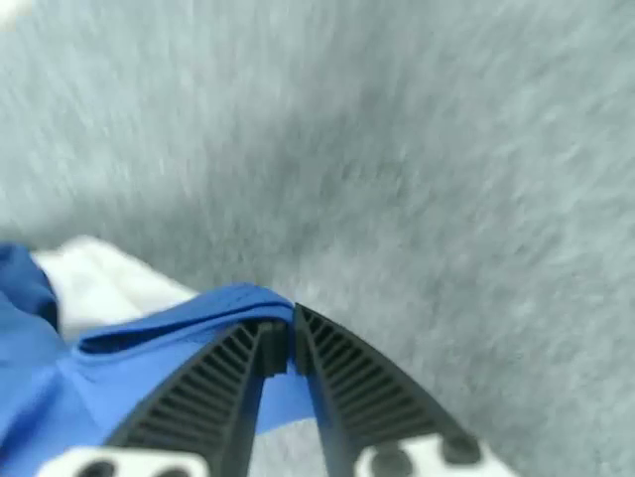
measured depth of the spot at (343, 202) - 25.1 cm
range to the spot at (459, 130) - 24.3 cm
the spot at (241, 208) z distance from camera - 26.0 cm
lens-to-spot at (181, 197) distance - 26.6 cm
camera range to the spot at (397, 235) - 24.8 cm
sensor-to-spot at (326, 280) distance - 25.4 cm
the spot at (71, 286) camera range - 24.9 cm
